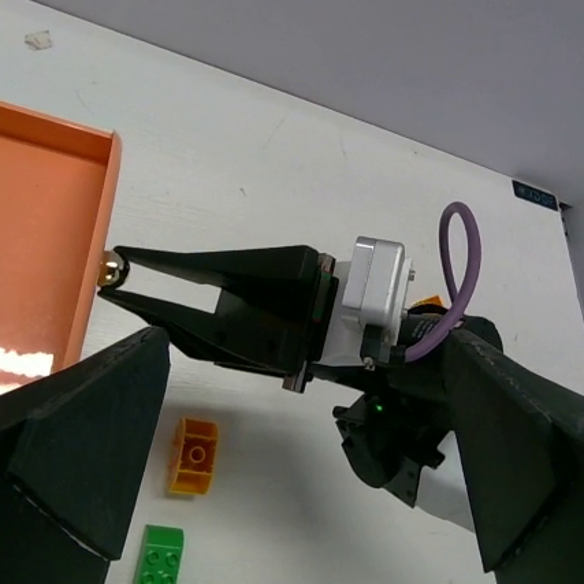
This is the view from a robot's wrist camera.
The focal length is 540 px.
jaw tip to the orange lego at (192, 462) distance ... 36.0 cm
sideways alignment to the green lego at (164, 542) ... left 12.9 cm
the green lego at (164, 542) distance to camera ... 45.1 cm
